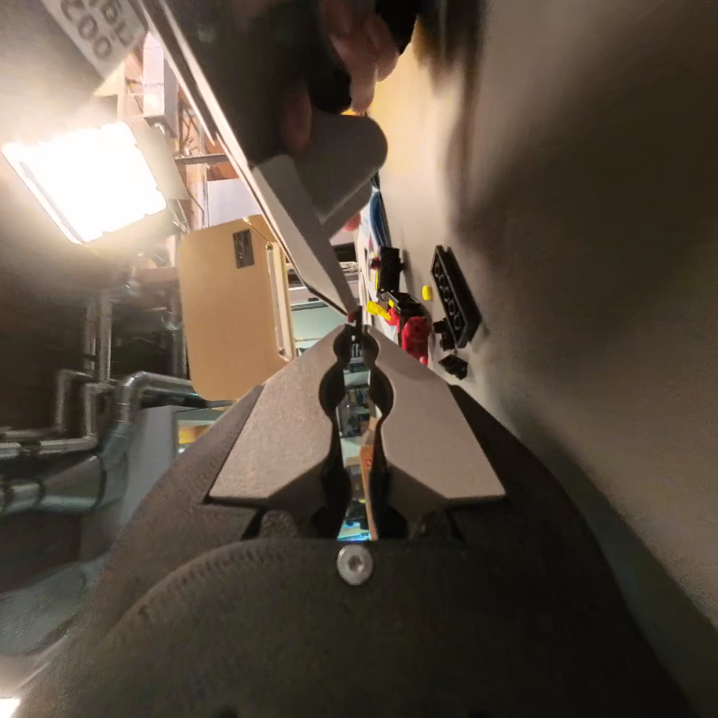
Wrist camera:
(1) How much extra depth does the bright light panel near (85, 182) have over the tan cardboard box near (229, 310) (mm)? A rough figure will do.
Solution: 137 millimetres.
(2) For this image, determine the depth of the black studded plate near (455, 297). [mm] A rough figure will do.
Solution: 123 millimetres.
(3) Need depth of the point at (220, 272) from the camera. [mm] A rough figure will do.
Solution: 591 millimetres.
(4) how far away is the point at (131, 384) from the camera in this shot
[mm] A rough figure will do.
Solution: 2676 millimetres.
